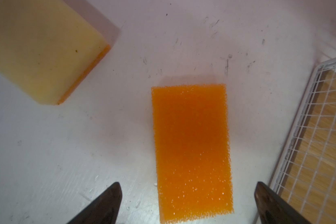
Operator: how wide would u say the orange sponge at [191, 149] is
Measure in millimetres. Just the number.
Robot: 68
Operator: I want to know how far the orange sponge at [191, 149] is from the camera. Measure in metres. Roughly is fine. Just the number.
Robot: 0.13
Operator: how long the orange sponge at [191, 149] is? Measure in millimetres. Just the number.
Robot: 117
